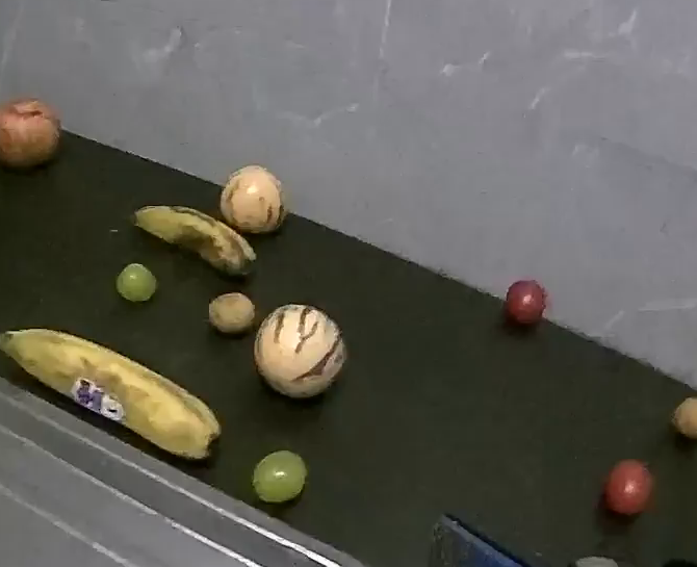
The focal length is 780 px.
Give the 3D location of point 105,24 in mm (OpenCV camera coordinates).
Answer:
(-209, -236, 643)

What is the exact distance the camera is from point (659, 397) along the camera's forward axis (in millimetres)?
524

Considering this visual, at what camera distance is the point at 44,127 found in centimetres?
62.2

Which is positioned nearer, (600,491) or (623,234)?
(600,491)

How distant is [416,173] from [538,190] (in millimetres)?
94

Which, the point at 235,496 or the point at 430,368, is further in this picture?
the point at 430,368

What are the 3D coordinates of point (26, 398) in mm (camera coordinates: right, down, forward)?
(-177, 64, 397)

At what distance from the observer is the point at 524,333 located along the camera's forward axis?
560 mm

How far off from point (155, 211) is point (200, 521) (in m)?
0.273

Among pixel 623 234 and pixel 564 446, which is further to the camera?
pixel 623 234

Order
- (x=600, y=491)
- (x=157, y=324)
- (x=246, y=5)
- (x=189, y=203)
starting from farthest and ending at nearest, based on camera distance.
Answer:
(x=189, y=203) > (x=246, y=5) > (x=157, y=324) > (x=600, y=491)

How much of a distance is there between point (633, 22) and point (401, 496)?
0.328 metres

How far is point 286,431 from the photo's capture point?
0.438 meters

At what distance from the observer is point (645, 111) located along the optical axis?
18.98 inches

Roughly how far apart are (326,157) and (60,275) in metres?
0.227

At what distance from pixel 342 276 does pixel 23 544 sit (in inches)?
12.35

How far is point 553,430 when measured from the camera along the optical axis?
478 mm

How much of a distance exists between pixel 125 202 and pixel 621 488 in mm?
438

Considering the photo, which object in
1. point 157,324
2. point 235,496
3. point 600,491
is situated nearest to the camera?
point 235,496

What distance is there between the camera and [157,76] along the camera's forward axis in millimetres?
645

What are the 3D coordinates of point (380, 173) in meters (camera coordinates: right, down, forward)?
(0.026, -0.085, 0.596)

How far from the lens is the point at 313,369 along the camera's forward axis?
0.433m

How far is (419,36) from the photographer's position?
53.0 centimetres
